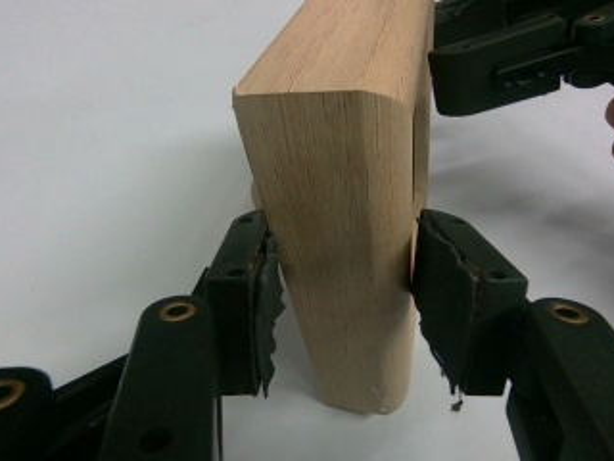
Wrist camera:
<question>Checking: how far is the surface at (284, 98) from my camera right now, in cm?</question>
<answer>6.8 cm</answer>
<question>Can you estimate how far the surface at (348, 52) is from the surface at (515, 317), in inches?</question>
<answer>2.2 in</answer>
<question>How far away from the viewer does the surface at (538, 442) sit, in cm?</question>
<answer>6.3 cm</answer>
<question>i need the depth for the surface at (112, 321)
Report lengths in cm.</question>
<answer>15.5 cm</answer>
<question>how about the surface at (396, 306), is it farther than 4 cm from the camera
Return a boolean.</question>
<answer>True</answer>
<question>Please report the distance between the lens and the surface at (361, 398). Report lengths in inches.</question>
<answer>5.2 in</answer>
